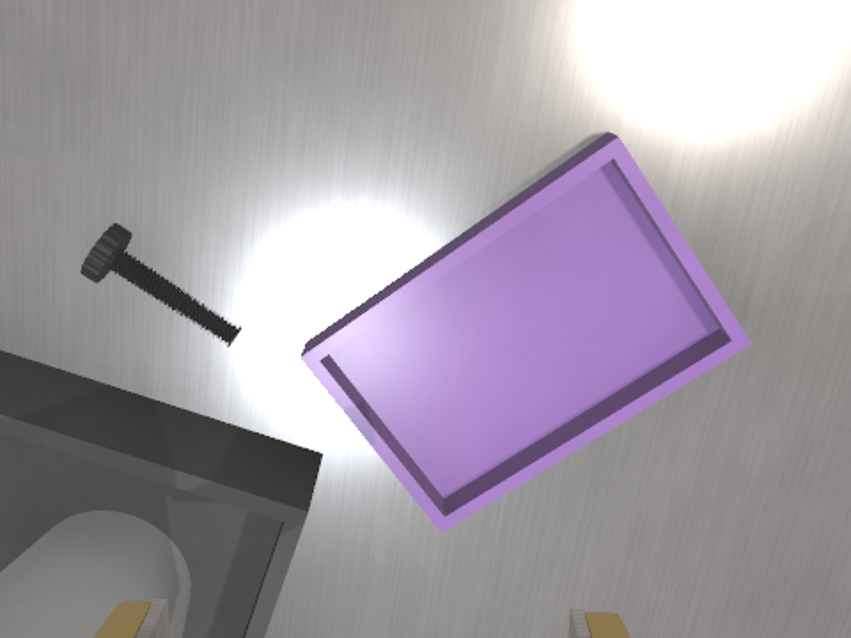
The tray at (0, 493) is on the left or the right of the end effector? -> left
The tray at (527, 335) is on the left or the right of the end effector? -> right
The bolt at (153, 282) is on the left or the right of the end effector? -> left
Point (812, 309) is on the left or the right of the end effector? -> right
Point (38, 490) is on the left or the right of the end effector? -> left
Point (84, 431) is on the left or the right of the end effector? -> left
